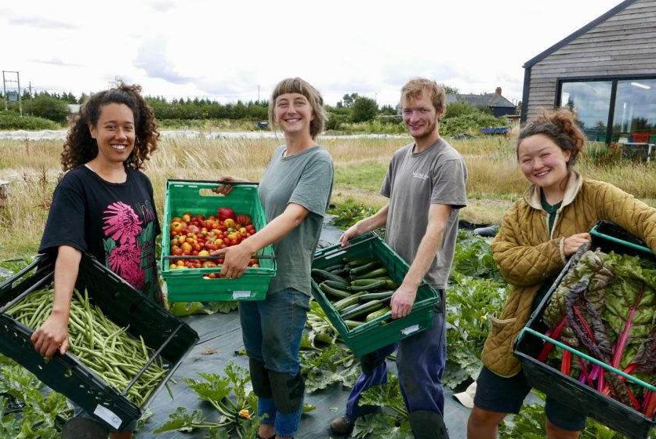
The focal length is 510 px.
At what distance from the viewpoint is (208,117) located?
51994 millimetres

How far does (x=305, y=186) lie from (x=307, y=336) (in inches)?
82.8

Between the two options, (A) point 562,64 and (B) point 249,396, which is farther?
(A) point 562,64

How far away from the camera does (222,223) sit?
3.04 metres

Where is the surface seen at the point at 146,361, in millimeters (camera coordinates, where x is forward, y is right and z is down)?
(2371, -858, 671)

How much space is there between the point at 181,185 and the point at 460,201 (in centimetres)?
166

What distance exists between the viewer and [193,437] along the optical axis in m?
3.14

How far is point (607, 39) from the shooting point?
15839 mm

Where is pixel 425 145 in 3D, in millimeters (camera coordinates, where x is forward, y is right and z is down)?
(2844, 538, -407)

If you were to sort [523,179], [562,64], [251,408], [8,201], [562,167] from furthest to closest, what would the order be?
[562,64] → [523,179] → [8,201] → [251,408] → [562,167]

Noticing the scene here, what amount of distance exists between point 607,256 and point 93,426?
7.39 ft

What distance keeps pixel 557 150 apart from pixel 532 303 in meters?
0.70

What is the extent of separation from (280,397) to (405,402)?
29.8 inches

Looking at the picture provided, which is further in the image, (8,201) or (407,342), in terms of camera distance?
(8,201)

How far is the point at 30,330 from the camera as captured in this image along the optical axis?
1941 millimetres

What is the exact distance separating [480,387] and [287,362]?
0.99m

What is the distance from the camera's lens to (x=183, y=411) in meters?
3.04

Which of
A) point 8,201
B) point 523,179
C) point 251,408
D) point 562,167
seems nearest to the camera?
point 562,167

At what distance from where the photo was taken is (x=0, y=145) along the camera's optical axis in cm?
1619

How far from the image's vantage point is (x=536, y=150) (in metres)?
2.30

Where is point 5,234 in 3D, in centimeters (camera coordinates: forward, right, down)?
(815, -524, 25)

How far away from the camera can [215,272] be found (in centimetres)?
234

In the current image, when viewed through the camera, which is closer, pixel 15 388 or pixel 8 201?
pixel 15 388
